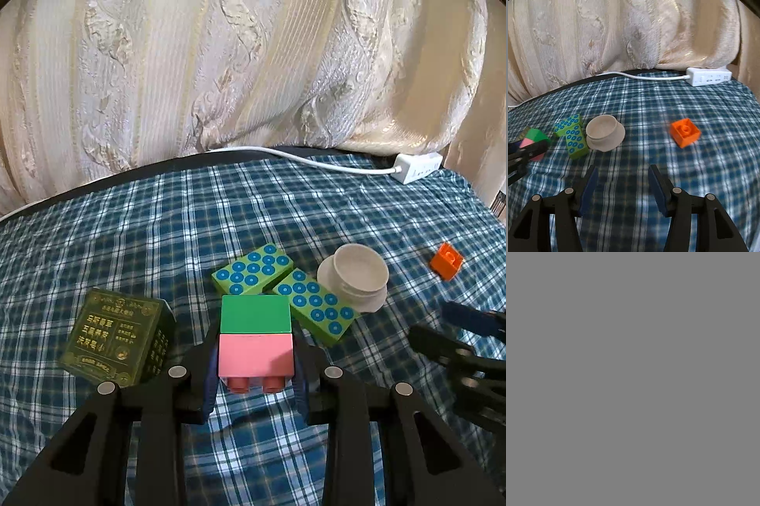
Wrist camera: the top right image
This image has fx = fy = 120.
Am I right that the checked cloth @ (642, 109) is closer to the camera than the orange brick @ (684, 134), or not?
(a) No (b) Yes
a
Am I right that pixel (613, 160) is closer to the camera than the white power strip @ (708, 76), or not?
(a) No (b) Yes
b
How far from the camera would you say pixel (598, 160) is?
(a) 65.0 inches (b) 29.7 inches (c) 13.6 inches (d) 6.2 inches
d
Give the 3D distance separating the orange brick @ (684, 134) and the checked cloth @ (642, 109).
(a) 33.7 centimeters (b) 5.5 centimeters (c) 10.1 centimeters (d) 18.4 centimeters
c
